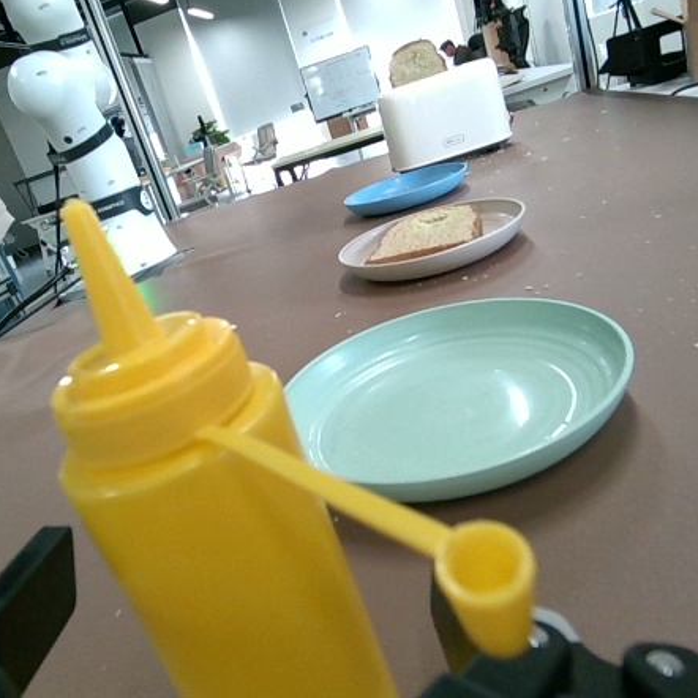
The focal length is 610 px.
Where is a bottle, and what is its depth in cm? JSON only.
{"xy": [223, 555], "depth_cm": 11.1}
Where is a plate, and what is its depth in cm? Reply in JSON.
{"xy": [450, 401], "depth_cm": 35.6}
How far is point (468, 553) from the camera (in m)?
0.086
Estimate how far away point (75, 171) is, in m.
1.074
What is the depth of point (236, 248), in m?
1.053
